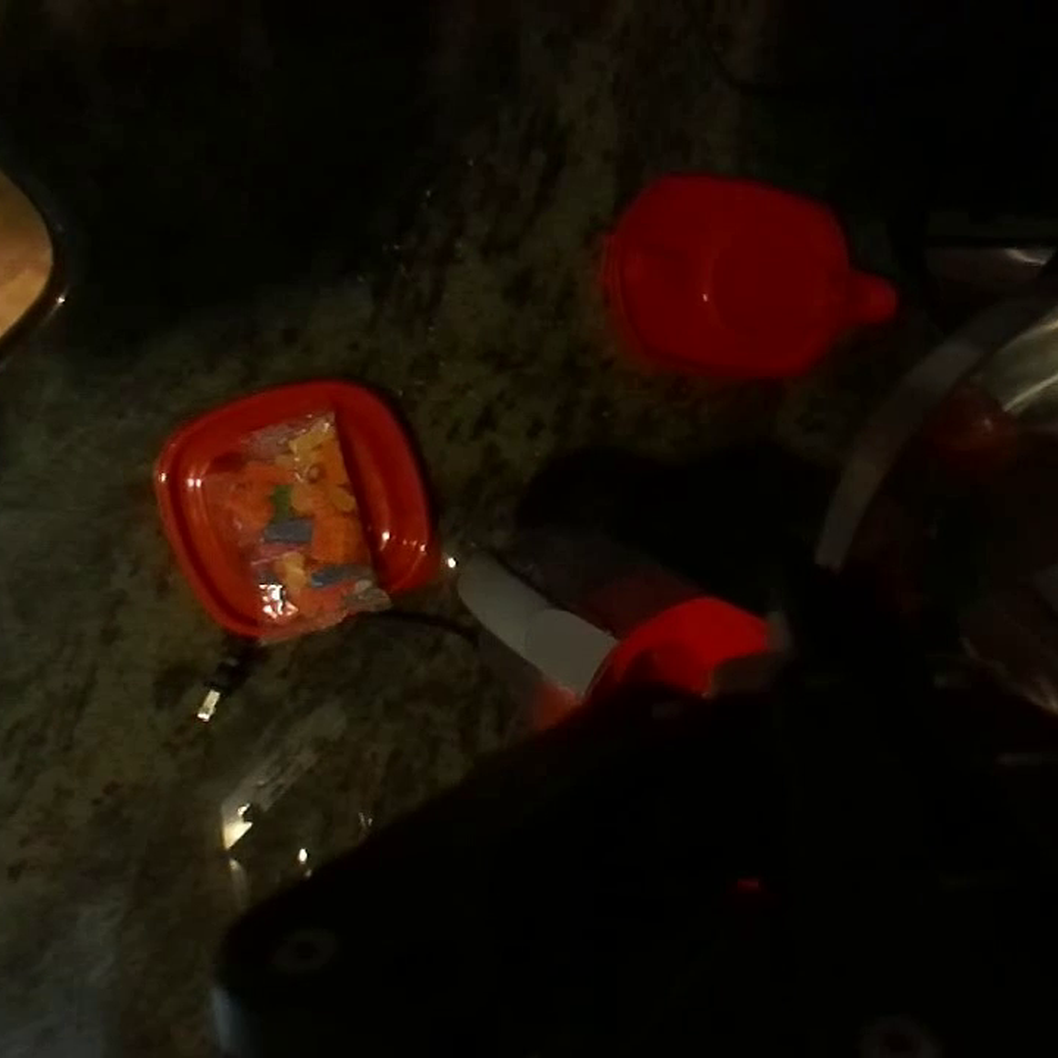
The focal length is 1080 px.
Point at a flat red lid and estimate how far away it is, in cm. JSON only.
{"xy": [729, 279], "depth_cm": 76.0}
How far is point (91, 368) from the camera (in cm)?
63.3
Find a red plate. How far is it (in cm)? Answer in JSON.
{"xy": [400, 500], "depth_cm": 70.9}
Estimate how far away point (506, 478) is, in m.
0.750
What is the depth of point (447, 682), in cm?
76.8
